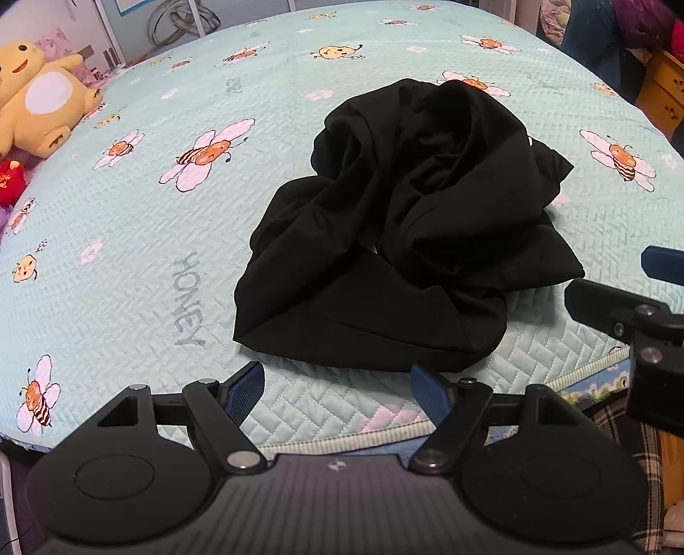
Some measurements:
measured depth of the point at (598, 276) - 28.1 cm
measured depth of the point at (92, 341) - 32.0 cm
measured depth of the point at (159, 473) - 5.0 cm
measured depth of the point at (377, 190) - 25.8 cm
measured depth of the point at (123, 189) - 47.1 cm
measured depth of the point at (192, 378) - 28.3 cm
